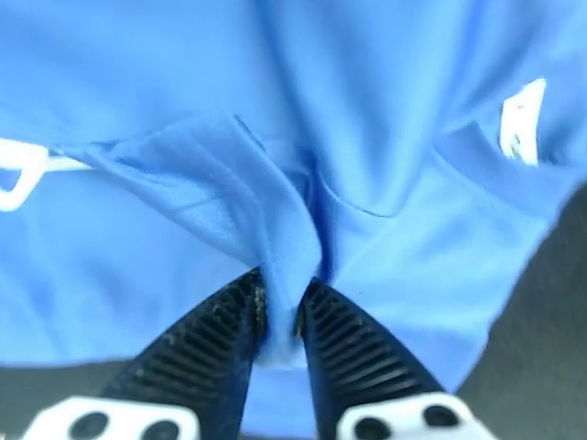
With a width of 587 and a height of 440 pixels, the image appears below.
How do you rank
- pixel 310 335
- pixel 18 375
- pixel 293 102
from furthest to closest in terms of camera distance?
pixel 18 375 > pixel 293 102 > pixel 310 335

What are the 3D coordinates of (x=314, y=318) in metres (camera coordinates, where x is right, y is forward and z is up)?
(0.006, 0.113, -0.026)

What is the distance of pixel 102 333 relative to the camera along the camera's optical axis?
190 mm

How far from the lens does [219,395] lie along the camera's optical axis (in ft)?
0.286

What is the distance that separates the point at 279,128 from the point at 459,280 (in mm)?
91

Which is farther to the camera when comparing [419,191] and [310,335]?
[419,191]

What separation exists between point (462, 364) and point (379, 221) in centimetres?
8.3

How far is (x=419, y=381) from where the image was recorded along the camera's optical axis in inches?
3.39

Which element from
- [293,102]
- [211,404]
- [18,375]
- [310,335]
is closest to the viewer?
[211,404]

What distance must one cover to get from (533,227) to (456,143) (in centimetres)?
4.4

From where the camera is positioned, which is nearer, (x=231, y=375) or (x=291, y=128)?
(x=231, y=375)

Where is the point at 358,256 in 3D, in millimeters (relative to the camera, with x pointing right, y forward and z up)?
(24, 159, -13)

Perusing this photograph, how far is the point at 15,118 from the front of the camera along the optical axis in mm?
150

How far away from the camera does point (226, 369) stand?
3.73 inches

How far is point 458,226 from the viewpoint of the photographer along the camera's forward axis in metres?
0.159

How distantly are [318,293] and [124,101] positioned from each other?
9.1 cm

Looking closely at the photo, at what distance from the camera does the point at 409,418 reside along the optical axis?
7.5cm

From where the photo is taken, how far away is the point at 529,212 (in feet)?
0.509

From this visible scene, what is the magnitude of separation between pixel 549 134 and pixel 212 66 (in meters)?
0.113

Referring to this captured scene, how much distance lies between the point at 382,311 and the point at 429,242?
0.034 m

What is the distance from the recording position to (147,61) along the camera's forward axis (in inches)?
5.52

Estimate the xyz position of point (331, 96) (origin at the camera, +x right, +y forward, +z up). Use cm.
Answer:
(1.2, 13.7, 3.9)

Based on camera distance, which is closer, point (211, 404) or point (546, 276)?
point (211, 404)
